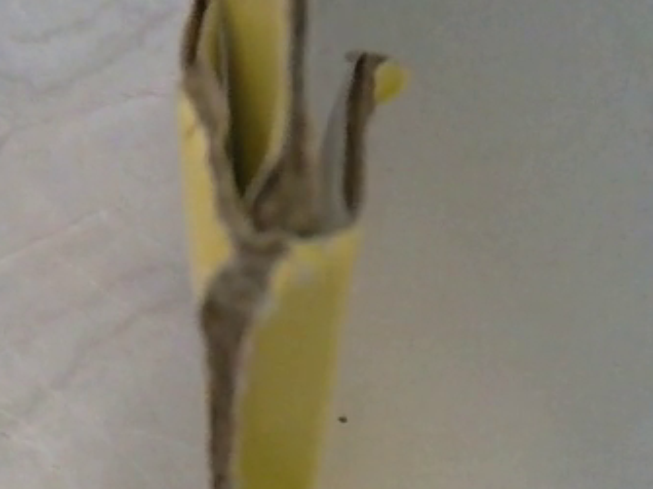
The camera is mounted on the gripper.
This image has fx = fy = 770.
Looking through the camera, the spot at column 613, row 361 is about 21.6 centimeters away.
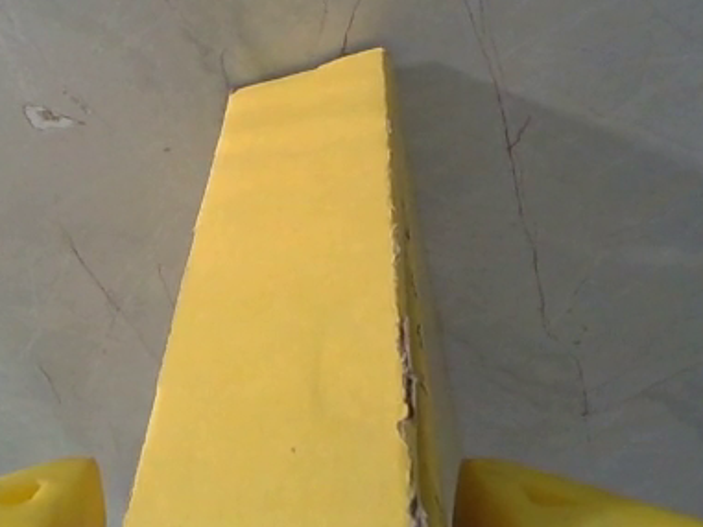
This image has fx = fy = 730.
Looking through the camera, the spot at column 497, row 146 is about 14.6 centimeters away.
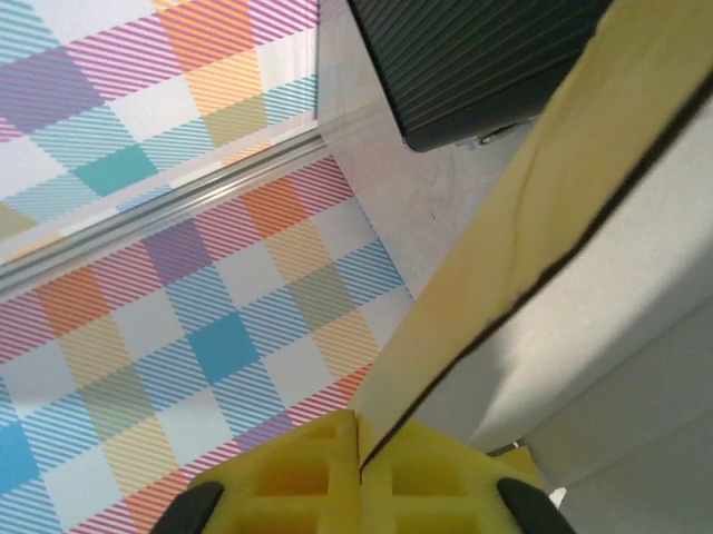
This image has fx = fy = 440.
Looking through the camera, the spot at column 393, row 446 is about 7.3 centimeters away.
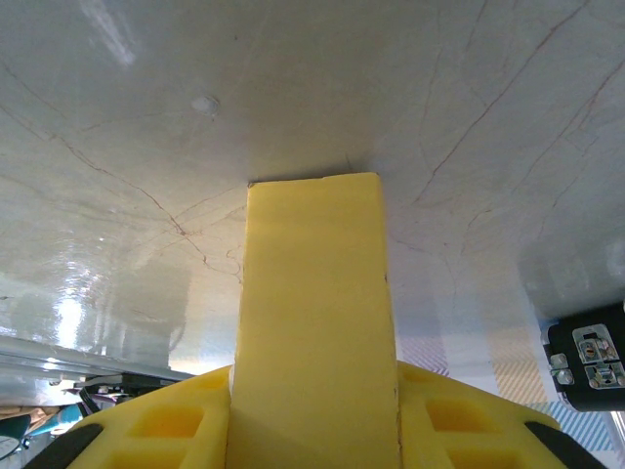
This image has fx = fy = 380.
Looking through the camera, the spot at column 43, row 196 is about 9.0 centimeters away.
